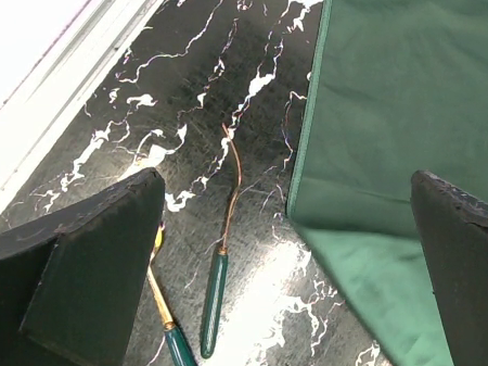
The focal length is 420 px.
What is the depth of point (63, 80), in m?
0.35
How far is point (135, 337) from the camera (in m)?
0.34
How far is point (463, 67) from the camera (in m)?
0.43
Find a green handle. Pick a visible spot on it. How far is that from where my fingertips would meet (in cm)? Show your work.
Where the fingertips would meet: pixel (290, 180), depth ≈ 14.9 cm
Green handle: pixel (218, 274), depth ≈ 35.3 cm
Forward = object depth - fingertip depth = 35.3 - 14.9 = 20.4 cm
Right of the fingertips ≈ -6.3 cm
Down from the fingertips ≈ 10.5 cm
Straight-line distance = √(forward² + right² + down²) = √(20.4² + (-6.3)² + 10.5²) = 23.8 cm
